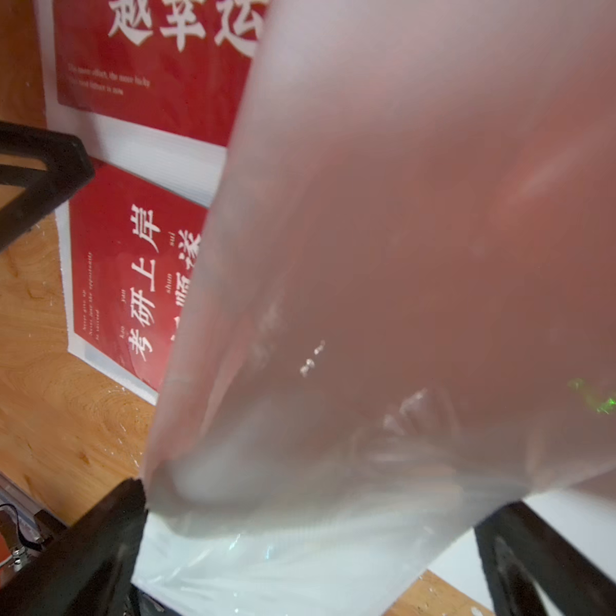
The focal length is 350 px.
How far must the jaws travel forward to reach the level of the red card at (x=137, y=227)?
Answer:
101mm
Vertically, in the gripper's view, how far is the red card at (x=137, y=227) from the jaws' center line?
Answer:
up 43mm
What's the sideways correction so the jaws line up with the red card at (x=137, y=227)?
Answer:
left 86mm
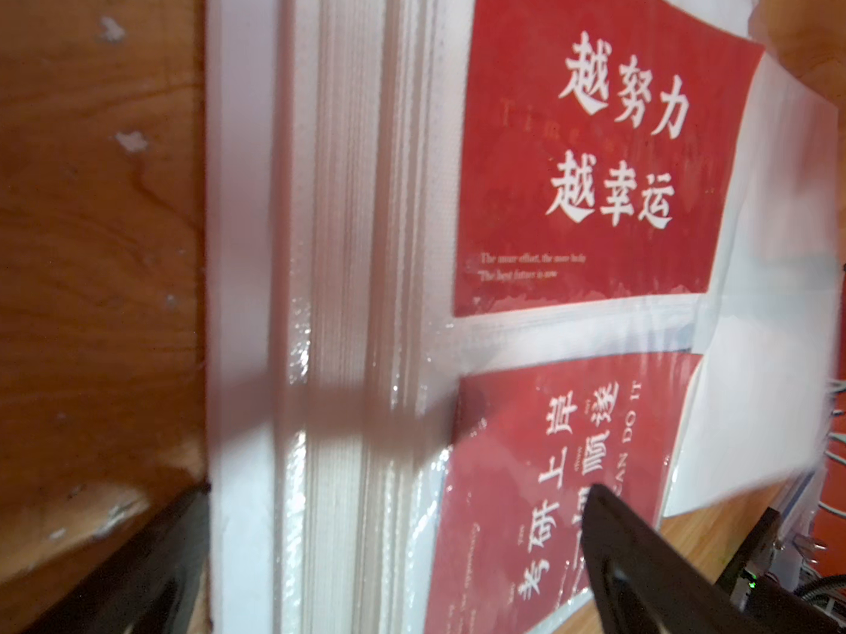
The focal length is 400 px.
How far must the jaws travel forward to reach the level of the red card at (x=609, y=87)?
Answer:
63mm
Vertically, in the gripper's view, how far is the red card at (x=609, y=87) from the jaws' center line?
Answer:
up 83mm
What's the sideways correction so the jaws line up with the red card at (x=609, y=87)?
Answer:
right 64mm
